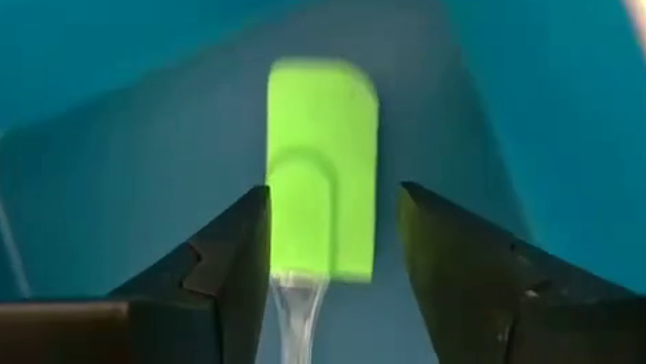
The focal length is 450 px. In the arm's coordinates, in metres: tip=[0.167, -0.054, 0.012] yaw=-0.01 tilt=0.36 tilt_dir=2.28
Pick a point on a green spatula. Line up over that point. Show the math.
Green spatula: pixel (320, 165)
Where the gripper would land: (339, 184)
Gap right in the image ≈ -0.006 m
Gap up in the image ≈ 0.006 m
Image right, in the arm's axes = (cos(yaw), sin(yaw)) = (cos(-0.01), sin(-0.01)) = (1.000, -0.010)
Image up, in the arm's axes = (-sin(yaw), cos(yaw)) = (0.010, 1.000)
Move = gap right × image right + gap up × image up = -0.006 × (1.000, -0.010) + 0.006 × (0.010, 1.000) = (-0.006, 0.006) m
Target = tip + move = (0.167, -0.054) + (-0.006, 0.006) = (0.161, -0.048) m
Distance to move = √((-0.006)² + 0.006²) = 0.008 m
Lined up before moving (within 0.02 m)? 0.008 < 0.02, so yes
